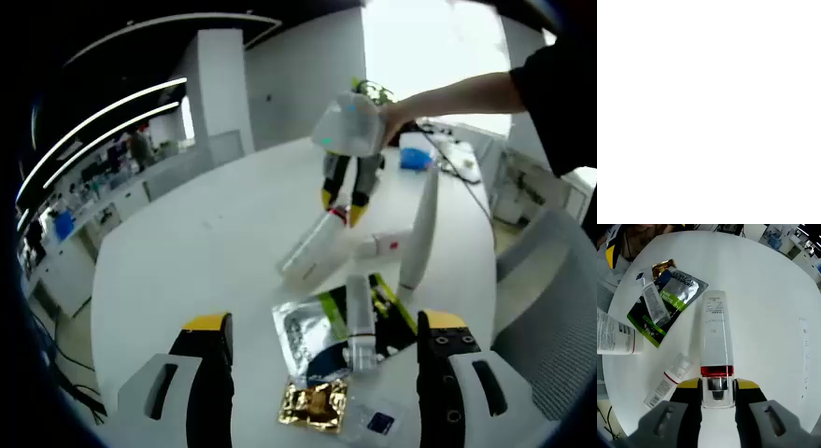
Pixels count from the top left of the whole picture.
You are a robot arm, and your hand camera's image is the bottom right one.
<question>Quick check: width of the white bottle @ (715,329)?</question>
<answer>roughly 0.04 m</answer>
